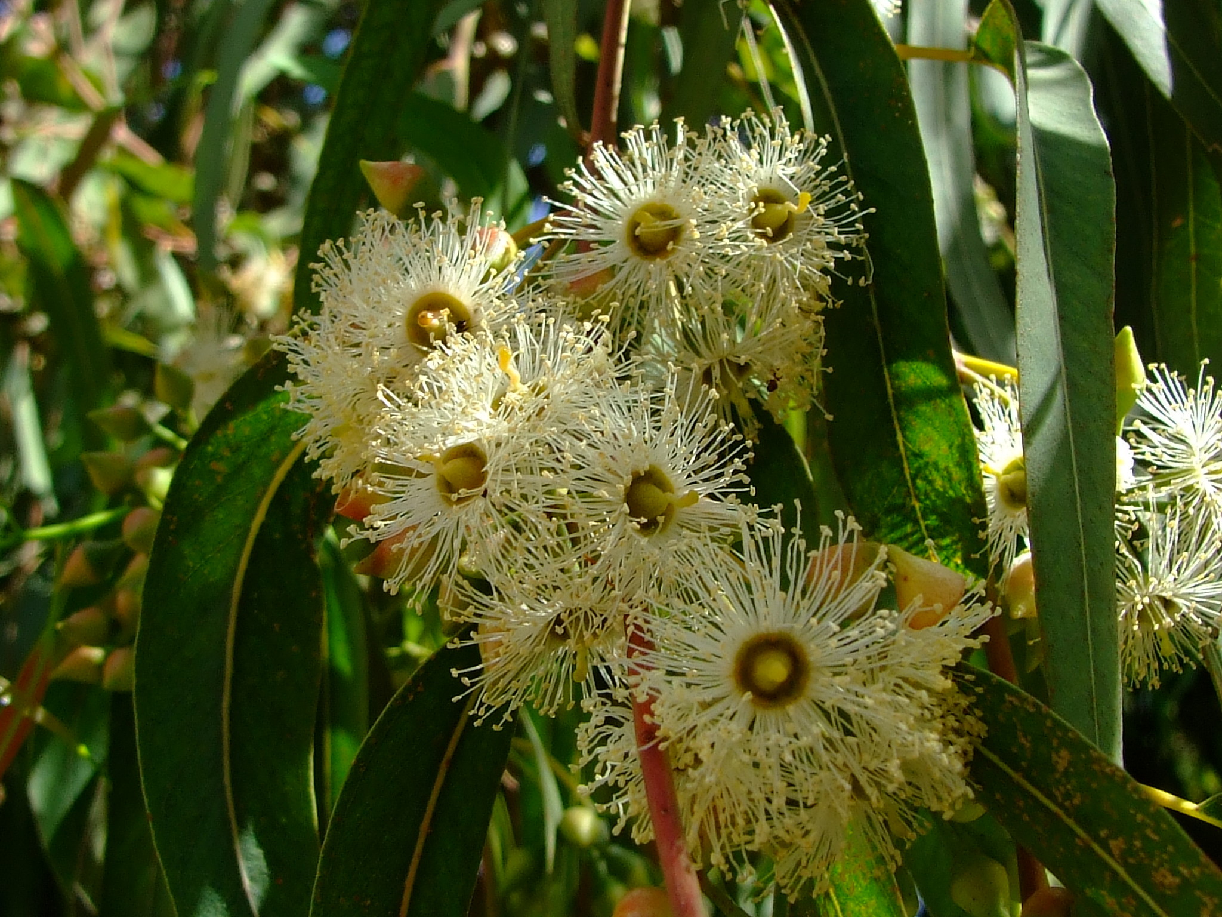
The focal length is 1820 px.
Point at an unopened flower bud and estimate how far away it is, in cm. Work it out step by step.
Location: (1127, 374)
Edges: (1122, 425), (1128, 325)
Apparent size = √((1128 - 1122)² + (425 - 325)²) = 100 px
Real size ≈ 1.3 cm
Depth = focal length · real size / apparent size = 1820 · 1.3 / 100 = 23.7 cm
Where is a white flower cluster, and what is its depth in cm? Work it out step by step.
Location: (638, 488)
Edges: (473, 219), (882, 849)
Apparent size = √((882 - 473)² + (849 - 219)²) = 751 px
Real size ≈ 9.6 cm
Depth = focal length · real size / apparent size = 1820 · 9.6 / 751 = 23.3 cm
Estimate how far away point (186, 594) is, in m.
0.28
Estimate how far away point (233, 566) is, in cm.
28.1
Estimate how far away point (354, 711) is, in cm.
31.6
